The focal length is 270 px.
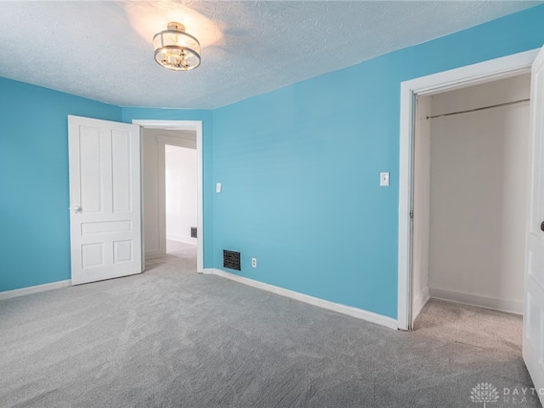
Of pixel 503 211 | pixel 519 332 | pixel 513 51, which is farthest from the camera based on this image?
pixel 503 211

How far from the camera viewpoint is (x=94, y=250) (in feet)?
11.7

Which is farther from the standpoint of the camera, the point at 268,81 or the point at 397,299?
the point at 268,81

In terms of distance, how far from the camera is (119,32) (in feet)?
6.69

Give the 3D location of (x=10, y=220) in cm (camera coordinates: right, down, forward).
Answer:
(-287, 18, 299)

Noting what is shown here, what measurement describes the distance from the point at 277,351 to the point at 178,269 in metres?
2.66

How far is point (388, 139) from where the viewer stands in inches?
92.6

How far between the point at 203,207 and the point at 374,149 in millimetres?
2499

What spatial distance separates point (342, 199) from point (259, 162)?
1.21 metres

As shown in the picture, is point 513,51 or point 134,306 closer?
point 513,51

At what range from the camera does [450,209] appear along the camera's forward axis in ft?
9.84

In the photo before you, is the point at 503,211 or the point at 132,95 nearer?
the point at 503,211

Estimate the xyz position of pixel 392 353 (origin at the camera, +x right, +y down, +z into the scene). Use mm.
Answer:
(861, 1066, 1959)

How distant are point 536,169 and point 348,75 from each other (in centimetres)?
163

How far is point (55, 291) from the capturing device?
3.20 metres

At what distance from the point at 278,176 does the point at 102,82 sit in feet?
7.18

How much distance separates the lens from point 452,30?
6.62 ft

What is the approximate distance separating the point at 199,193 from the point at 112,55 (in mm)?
1966

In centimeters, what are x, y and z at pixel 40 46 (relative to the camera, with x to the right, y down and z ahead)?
(-191, -130, 224)

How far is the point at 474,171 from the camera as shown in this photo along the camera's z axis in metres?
2.86

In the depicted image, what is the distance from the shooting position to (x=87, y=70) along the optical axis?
8.81 feet

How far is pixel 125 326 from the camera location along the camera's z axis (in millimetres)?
2347

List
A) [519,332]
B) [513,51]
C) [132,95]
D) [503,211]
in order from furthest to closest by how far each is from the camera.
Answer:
[132,95], [503,211], [519,332], [513,51]
